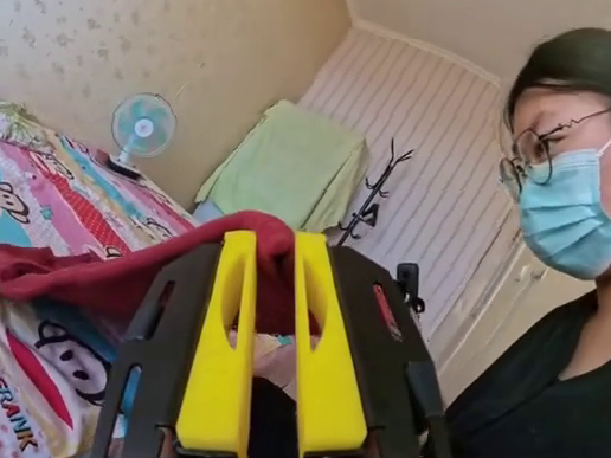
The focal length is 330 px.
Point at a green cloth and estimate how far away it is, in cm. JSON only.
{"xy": [297, 167], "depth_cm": 264.8}
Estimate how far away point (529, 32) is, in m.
1.811
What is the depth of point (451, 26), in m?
2.345
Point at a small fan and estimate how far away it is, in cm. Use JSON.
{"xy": [143, 123], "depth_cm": 169.2}
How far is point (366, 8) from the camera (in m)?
2.785
